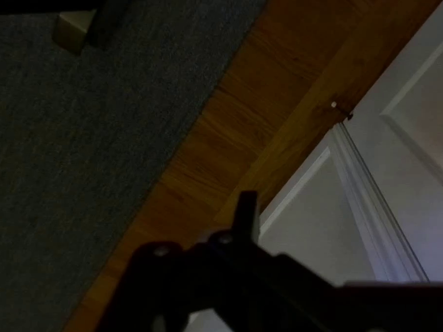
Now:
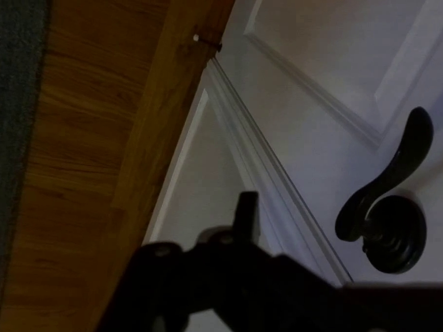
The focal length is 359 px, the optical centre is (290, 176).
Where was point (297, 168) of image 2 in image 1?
[423, 247]
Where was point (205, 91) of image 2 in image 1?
[328, 148]
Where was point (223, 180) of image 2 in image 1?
[336, 233]
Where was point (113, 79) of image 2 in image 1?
[256, 119]
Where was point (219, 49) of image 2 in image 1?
[348, 117]
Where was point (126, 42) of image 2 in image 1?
[277, 94]
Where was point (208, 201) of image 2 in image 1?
[314, 245]
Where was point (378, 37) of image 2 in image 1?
out of view
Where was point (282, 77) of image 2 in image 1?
[418, 165]
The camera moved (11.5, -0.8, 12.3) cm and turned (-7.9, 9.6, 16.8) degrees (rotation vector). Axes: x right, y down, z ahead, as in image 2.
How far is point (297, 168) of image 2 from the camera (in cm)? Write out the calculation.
In image 1: (423, 247)
Lens distortion: small
Corrected for the turn = (423, 247) rotated by (7.9, -9.6, -16.8) degrees = (364, 165)
Parallax in x = 364 − 297 = 67 px
Pixels from centre = 364 − 290 = 74 px
Depth = (focal length × move right − pixels from centre × move ahead) / parallax = (359 × 11.5 − 74 × 12.3) / 67 = (4128.5 − 910.2) / 67 = 3218.3 / 67 = 48.0 cm
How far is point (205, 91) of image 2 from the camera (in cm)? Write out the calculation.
In image 1: (328, 148)
Lens distortion: small
Corrected for the turn = (328, 148) rotated by (7.9, -9.6, -16.8) degrees = (251, 97)
Parallax in x = 251 − 205 = 46 px
Pixels from centre = 251 − 290 = -39 px
Depth = (focal length × move right − pixels from centre × move ahead) / parallax = (359 × 11.5 − (-39) × 12.3) / 46 = (4128.5 − (-479.7)) / 46 = 4608.2 / 46 = 100.2 cm
